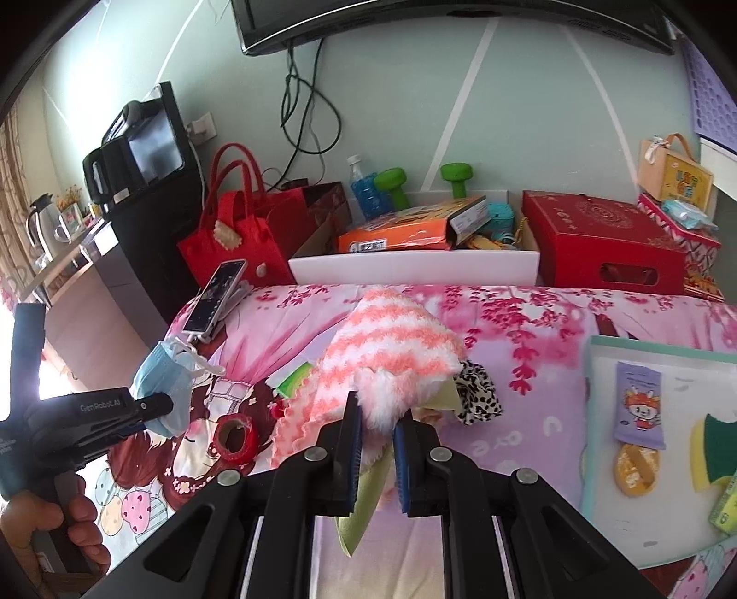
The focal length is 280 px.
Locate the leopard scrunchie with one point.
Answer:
[479,396]

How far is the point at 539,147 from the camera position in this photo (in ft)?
1.529

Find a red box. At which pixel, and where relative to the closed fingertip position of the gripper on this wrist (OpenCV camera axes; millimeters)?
(599,240), offset (373, -178, 215)

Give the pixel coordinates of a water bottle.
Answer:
(362,186)

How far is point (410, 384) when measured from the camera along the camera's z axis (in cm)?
10.8

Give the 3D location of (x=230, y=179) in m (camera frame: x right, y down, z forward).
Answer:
(-0.429, -0.436, 0.689)

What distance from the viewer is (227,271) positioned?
471mm

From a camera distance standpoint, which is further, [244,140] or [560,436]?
[244,140]

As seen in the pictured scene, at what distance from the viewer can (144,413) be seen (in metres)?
0.159

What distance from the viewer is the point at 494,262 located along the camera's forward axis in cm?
37.5

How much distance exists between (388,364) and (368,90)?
0.658 metres

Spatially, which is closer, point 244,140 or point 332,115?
point 332,115

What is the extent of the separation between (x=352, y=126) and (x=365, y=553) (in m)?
0.754

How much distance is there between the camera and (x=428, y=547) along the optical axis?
16.1cm

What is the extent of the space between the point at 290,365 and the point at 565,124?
733 mm

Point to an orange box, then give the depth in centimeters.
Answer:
(406, 230), 41.7 centimeters

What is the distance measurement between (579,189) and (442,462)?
73.3 cm

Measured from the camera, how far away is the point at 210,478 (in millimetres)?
234

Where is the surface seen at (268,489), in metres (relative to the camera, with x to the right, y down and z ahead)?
(-0.030, 0.047, 0.067)

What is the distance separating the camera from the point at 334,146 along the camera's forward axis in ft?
1.951

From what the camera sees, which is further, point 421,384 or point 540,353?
point 540,353
